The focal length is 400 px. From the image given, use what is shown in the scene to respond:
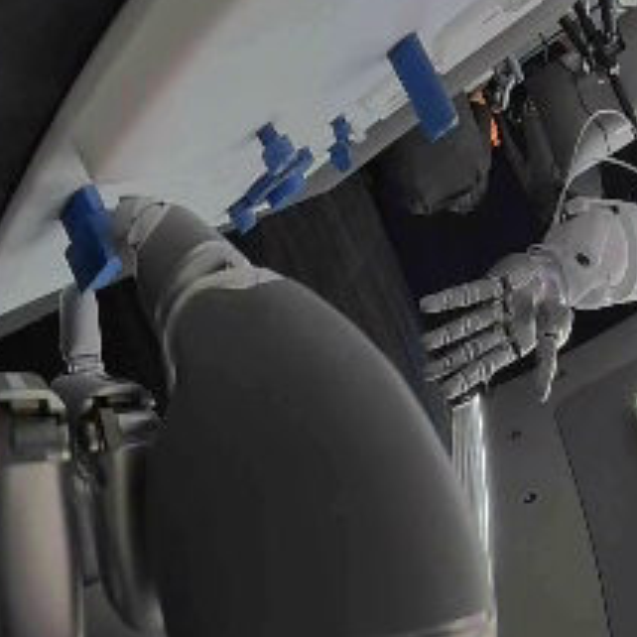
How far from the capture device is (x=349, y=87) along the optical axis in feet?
0.602

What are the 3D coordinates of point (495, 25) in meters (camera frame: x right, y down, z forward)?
(0.161, -0.191, 0.303)

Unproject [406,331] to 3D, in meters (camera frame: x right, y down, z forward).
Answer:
(0.547, 0.064, 2.516)

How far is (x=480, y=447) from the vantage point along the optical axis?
2.525 meters

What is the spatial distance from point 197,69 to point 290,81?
5.3cm

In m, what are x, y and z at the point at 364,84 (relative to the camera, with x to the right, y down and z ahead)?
(0.028, -0.094, 0.196)

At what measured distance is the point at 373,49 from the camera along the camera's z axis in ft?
0.499

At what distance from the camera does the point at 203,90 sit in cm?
9.0

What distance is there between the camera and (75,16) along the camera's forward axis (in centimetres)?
6.5

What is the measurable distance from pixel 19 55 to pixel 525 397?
9.668ft

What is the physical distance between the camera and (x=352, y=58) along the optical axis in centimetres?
14.6

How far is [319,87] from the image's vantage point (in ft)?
0.505

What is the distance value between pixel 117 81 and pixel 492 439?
2797 mm

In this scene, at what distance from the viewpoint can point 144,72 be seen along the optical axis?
0.252 ft

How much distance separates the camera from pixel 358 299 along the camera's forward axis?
6.985 feet
